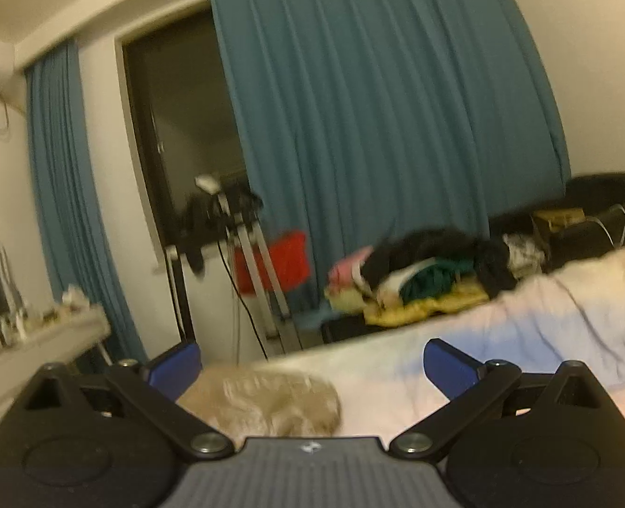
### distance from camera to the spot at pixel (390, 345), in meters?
0.636

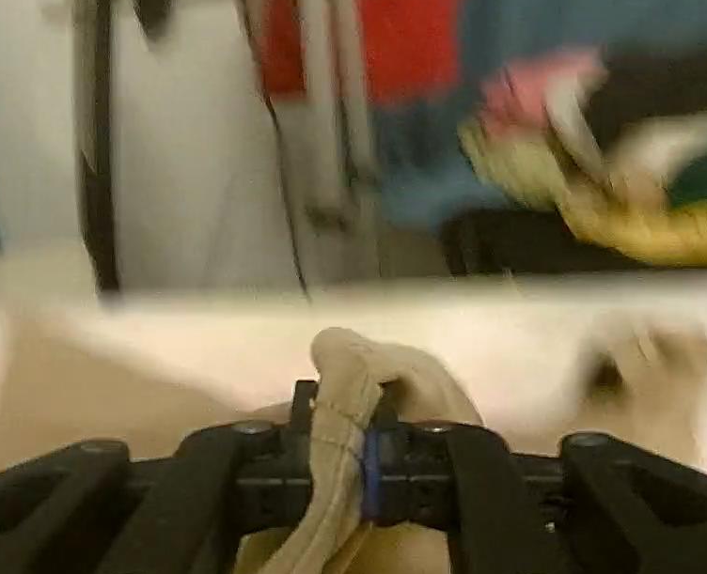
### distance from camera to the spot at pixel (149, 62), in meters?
1.432

